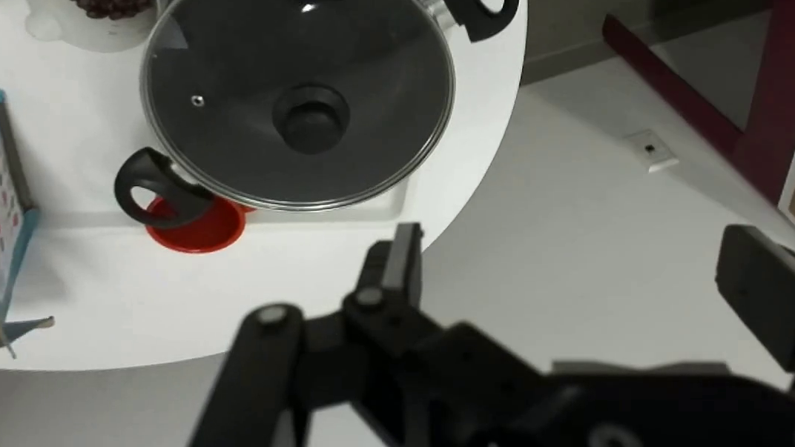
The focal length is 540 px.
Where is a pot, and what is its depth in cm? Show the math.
Position in the image: (297, 80)
Edge pixels: (142, 64), (451, 108)
Span in the image = √((451 - 142)² + (108 - 64)²) = 312 px
Real span ≈ 23.7 cm
Depth = focal length · real span / span in the image = 540 · 23.7 / 312 = 41.0 cm
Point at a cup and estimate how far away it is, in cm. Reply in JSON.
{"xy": [212, 231], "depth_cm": 56.8}
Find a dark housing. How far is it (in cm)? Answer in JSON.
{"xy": [584, 406], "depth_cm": 7.7}
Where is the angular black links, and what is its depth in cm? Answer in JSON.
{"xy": [260, 373], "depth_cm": 9.0}
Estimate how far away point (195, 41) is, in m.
0.38
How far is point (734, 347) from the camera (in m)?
0.81
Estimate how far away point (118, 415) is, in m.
0.82
